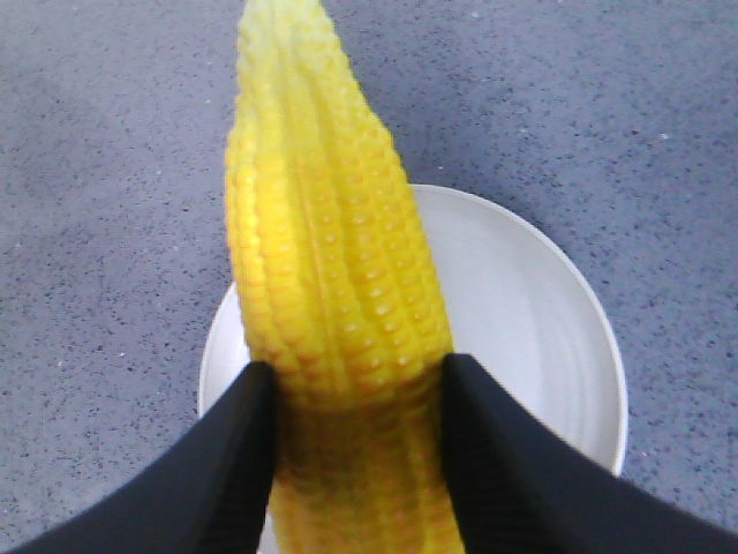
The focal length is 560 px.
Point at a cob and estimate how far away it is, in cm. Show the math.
Location: (329, 277)
Opposite edges: (239, 295), (434, 264)
Apparent size = √((434 - 239)² + (295 - 264)²) = 197 px
Real size ≈ 4.1 cm
Distance from the camera = focal length × real size / apparent size = 560 × 4.1 / 197 = 11.7 cm
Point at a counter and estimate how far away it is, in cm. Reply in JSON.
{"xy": [115, 173], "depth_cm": 36.0}
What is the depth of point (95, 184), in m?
0.361
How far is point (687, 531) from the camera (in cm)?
6.0
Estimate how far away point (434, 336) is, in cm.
11.5
